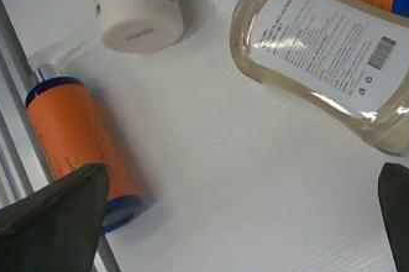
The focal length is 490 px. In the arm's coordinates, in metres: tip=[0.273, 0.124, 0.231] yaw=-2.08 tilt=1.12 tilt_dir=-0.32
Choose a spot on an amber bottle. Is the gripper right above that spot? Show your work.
Amber bottle: at (347, 58)
Going straight down, the gripper lands at: (356, 199)
Error right in the image ≈ 0.007 m
Error up in the image ≈ 0.091 m
Image right, in the arm's axes = (cos(yaw), sin(yaw)) = (cos(-2.08), sin(-2.08)) = (-0.487, -0.873)
Image up, in the arm's axes = (-sin(yaw), cos(yaw)) = (0.873, -0.487)
Move = error right × image right + error up × image up = 0.007 × (-0.487, -0.873) + 0.091 × (0.873, -0.487) = (0.076, -0.050) m
Goal = tip + move = (0.273, 0.124) + (0.076, -0.050) = (0.349, 0.074) m
Length of the move = √(0.076² + (-0.050)²) = 0.091 m
Lined up (within 0.02 m)? 0.091 ≥ 0.02, so no
